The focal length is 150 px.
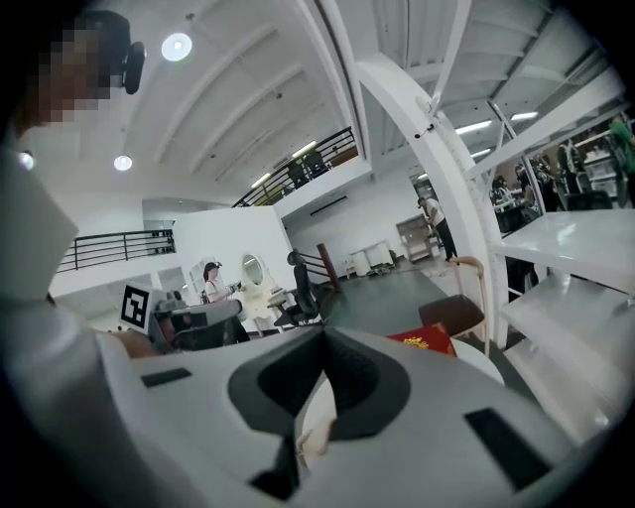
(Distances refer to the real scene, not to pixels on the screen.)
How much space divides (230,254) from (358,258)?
10.898 feet

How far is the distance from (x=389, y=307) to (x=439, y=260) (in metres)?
2.448

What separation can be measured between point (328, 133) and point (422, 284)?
677.6cm

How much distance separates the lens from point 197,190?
15.952 feet

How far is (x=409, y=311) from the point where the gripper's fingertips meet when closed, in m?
2.155

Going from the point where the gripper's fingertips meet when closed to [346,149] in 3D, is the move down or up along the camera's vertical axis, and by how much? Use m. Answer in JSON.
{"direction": "up", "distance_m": 2.665}

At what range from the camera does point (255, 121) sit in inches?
155.63

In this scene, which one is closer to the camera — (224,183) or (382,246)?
(382,246)

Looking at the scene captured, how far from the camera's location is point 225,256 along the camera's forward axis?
265.8 cm

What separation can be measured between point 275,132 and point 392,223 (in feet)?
18.050

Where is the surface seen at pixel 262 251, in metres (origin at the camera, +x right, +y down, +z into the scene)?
(-0.999, -0.010, 2.409)

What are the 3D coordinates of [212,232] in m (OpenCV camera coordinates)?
(-2.291, -0.410, 2.718)

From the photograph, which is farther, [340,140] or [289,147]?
[289,147]

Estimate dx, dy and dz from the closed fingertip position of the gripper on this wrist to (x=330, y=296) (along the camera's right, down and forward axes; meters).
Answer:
(0.221, 0.982, 3.305)

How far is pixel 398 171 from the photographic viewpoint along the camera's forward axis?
3920 mm

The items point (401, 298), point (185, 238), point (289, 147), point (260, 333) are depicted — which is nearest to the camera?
point (401, 298)

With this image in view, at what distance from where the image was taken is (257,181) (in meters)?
6.944

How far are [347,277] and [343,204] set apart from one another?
7.372 ft

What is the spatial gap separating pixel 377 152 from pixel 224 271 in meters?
3.765

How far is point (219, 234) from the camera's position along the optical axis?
2655mm

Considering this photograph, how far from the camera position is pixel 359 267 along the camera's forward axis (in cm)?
434.5

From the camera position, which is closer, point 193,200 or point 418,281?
point 418,281

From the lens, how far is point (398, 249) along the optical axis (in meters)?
4.196

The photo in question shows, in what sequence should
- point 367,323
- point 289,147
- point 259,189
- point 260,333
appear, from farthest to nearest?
point 289,147 → point 259,189 → point 260,333 → point 367,323

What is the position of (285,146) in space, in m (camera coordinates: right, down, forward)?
(-1.604, -4.650, 5.651)

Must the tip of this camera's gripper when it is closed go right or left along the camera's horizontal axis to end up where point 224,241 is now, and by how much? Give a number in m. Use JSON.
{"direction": "left", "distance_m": 1.903}

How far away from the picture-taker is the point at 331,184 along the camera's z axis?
11.038 feet
